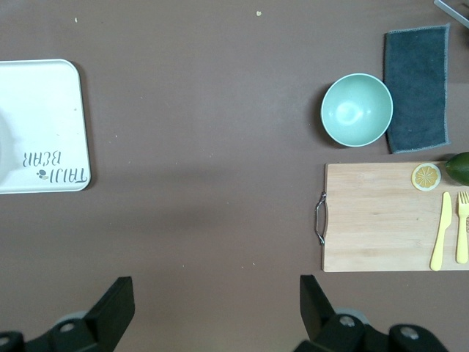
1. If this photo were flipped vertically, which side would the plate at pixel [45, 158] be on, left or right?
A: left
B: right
A
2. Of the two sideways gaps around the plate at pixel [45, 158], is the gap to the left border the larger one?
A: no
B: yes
A
